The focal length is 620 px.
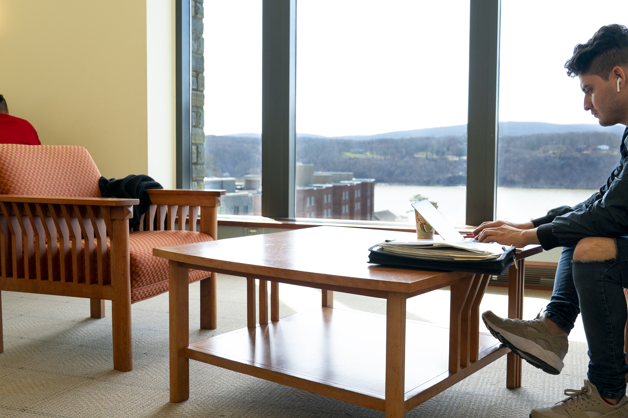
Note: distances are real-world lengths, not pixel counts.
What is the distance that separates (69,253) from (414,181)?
8.00 ft

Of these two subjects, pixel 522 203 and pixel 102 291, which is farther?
pixel 522 203

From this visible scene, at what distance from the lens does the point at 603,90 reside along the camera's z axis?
1797 millimetres

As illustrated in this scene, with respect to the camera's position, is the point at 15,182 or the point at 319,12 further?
the point at 319,12

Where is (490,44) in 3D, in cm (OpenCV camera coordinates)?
(111, -103, 380)

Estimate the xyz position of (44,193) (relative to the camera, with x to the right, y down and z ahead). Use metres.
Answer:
(-1.18, -0.07, 2.77)

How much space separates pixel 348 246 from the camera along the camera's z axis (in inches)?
84.4

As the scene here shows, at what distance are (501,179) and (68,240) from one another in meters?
2.61

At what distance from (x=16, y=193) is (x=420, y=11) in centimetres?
276

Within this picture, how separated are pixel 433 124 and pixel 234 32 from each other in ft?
5.54

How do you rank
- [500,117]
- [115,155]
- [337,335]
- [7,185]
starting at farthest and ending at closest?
[115,155] → [500,117] → [7,185] → [337,335]

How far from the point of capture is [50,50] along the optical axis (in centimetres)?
479

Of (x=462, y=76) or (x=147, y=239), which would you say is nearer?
(x=147, y=239)

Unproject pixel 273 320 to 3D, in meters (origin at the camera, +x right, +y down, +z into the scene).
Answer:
(-0.16, 0.46, 2.56)

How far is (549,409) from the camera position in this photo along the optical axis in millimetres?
1749

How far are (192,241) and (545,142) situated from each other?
2.34 meters

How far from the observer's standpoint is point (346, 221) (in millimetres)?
4394

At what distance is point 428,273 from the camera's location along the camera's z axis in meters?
1.57

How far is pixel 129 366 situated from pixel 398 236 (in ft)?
3.61

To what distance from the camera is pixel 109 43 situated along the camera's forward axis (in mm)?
4564

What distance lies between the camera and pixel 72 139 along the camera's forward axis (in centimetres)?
475

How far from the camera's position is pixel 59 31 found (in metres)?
4.74

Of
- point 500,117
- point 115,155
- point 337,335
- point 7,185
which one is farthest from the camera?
point 115,155
